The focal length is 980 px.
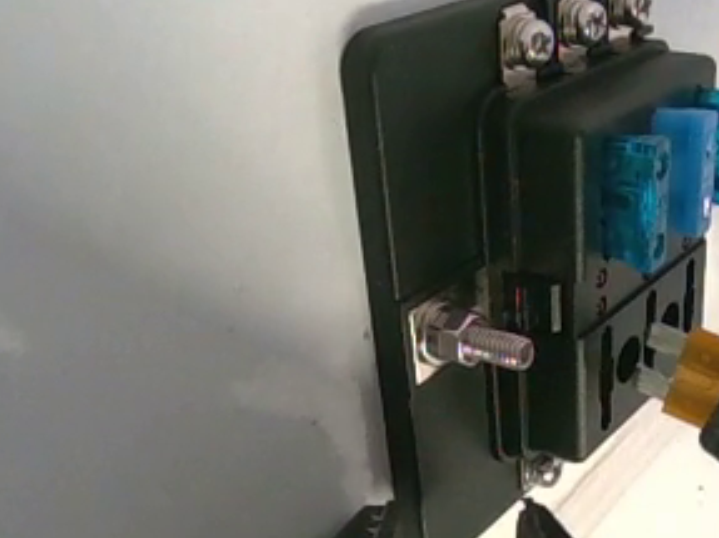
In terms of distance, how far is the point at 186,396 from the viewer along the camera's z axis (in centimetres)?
11.8

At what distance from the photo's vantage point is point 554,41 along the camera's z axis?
0.152m

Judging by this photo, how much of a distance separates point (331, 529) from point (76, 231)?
5.1cm

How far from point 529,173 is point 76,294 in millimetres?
66

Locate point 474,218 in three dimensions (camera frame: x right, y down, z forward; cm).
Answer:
(1.7, -0.7, 14.5)

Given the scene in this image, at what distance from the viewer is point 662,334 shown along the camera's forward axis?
0.160m

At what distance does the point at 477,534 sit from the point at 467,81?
7.6 centimetres

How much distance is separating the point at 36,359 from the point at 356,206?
0.159 feet

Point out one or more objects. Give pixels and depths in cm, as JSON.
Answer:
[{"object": "orange fuse", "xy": [707, 374], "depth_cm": 14.7}, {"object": "base plate", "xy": [427, 296], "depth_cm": 14.1}]

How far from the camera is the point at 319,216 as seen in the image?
0.426 feet

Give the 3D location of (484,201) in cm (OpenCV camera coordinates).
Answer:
(1.8, -1.0, 14.4)

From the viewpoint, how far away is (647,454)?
0.738 feet

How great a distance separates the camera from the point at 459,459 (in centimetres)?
15.6

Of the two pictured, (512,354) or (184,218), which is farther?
(512,354)

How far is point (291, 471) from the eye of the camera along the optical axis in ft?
0.441

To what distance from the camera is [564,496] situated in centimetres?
19.7

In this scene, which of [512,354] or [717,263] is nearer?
[512,354]
